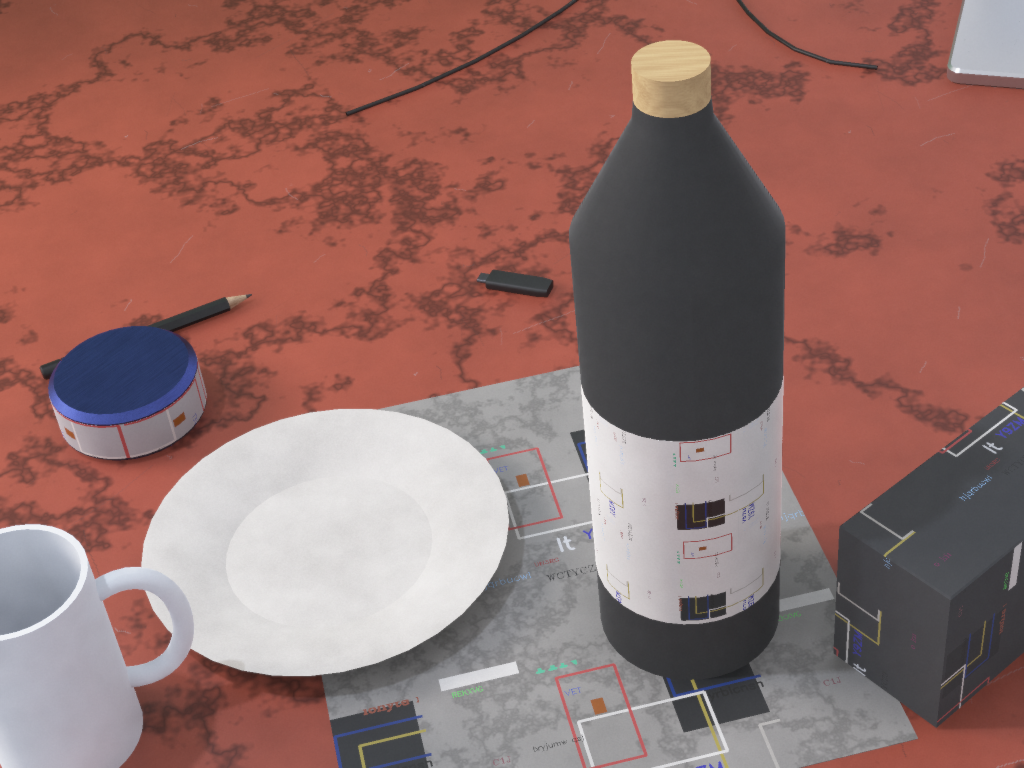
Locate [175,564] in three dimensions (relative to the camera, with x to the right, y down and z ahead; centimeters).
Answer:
(-17.3, 9.3, 90.3)

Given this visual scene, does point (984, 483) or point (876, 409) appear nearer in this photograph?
point (984, 483)

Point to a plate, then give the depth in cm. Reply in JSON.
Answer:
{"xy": [328, 540], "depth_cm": 91.9}

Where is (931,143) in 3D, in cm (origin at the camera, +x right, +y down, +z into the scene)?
(27.6, -15.8, 115.2)

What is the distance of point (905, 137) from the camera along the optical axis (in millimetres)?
1160

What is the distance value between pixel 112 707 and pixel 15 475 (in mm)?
226

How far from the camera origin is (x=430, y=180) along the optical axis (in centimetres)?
117.2

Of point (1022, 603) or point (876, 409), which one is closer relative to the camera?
point (1022, 603)

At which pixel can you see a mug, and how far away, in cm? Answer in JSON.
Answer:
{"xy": [72, 654], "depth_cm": 76.9}

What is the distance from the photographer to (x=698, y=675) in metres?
0.831

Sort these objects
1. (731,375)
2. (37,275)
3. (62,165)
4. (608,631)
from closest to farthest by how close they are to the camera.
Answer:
(731,375) < (608,631) < (37,275) < (62,165)

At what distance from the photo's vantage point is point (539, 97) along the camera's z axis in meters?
1.238

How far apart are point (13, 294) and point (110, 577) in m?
0.384

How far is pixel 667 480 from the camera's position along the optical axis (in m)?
0.748

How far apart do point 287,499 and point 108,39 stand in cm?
56.2

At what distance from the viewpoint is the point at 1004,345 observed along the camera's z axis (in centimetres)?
99.5

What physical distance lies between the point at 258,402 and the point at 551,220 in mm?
235

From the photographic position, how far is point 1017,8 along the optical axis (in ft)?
4.096

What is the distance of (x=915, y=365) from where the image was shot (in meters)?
0.988
